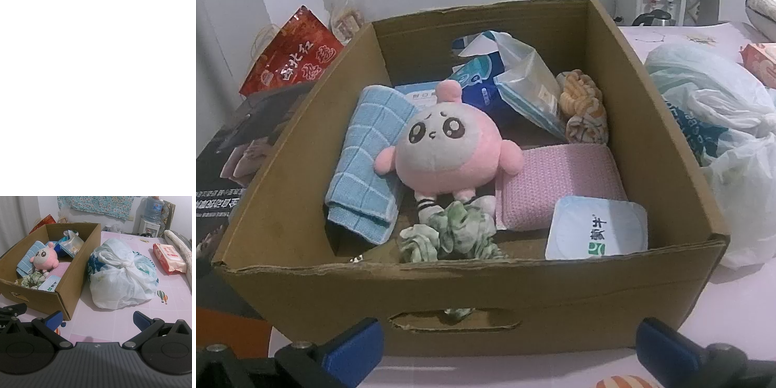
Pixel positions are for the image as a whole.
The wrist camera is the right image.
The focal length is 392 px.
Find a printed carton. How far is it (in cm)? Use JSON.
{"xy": [209, 198], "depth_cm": 47.6}
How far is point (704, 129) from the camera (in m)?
0.26
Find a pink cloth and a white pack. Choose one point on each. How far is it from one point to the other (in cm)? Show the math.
Pink cloth: pixel (559, 180), depth: about 31.4 cm
White pack: pixel (596, 227), depth: about 24.7 cm
Gap in the image plane: about 4.2 cm
Depth gap = 31.4 - 24.7 = 6.7 cm
Distance = sqrt(gap in the image plane^2 + depth gap^2) = sqrt(4.2^2 + 6.7^2) = 7.9 cm
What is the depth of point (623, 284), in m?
0.19
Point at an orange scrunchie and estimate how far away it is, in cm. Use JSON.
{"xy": [582, 106], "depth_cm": 35.7}
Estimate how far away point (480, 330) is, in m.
0.23
